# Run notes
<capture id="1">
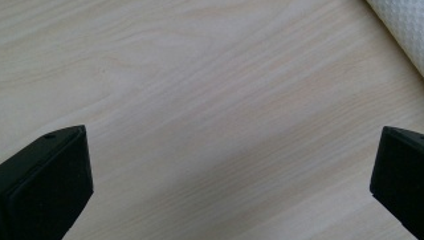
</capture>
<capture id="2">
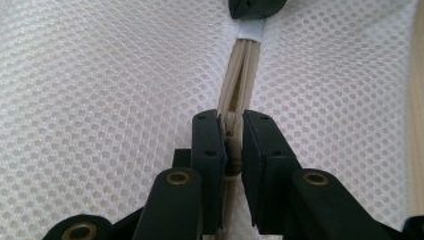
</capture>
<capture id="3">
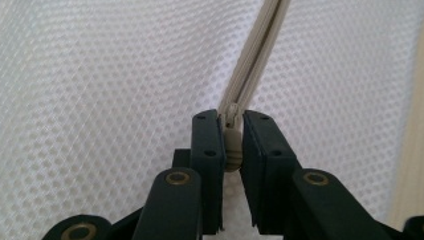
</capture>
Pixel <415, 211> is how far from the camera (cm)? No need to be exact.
Looks like 13 cm.

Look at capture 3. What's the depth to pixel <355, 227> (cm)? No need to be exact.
That's 6 cm.

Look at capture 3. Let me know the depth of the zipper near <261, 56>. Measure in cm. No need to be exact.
Roughly 14 cm from the viewpoint.

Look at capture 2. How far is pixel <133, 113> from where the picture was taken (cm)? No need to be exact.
Estimated at 12 cm.

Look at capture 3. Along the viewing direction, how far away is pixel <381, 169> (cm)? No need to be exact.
Its depth is about 14 cm.

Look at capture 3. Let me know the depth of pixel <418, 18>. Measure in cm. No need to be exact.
About 17 cm from the camera.

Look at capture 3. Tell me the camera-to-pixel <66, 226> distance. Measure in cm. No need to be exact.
Depth: 6 cm.

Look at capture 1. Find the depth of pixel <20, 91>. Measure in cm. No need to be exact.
17 cm from the camera.

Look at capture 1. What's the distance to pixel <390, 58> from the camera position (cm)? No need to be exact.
The depth is 18 cm.

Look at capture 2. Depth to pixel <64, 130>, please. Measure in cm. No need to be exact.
The camera is 12 cm from pixel <64, 130>.

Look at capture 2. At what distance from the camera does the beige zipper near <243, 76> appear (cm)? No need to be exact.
It's roughly 13 cm from the lens.

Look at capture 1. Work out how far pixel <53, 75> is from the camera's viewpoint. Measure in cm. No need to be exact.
Depth: 18 cm.

